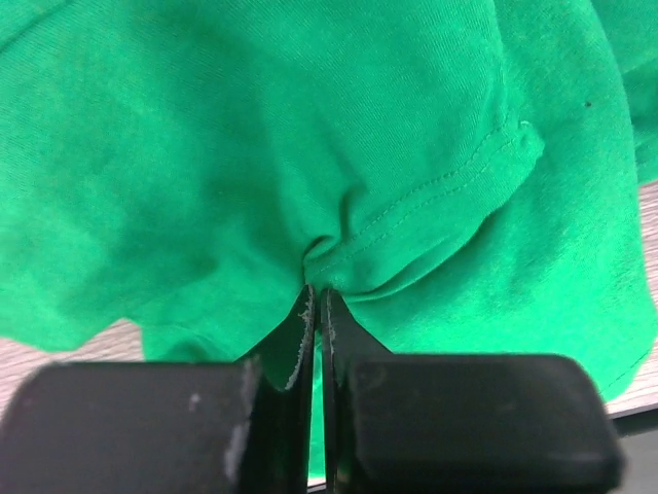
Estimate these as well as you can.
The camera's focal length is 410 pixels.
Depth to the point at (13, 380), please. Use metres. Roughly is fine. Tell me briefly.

Around 0.19 m.

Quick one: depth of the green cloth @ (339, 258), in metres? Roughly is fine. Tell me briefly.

0.14 m or so.

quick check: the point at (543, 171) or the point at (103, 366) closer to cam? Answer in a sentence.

The point at (103, 366) is closer to the camera.

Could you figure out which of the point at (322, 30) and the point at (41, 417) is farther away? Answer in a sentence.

The point at (322, 30) is the more distant one.

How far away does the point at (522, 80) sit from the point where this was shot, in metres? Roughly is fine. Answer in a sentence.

It's about 0.12 m away.

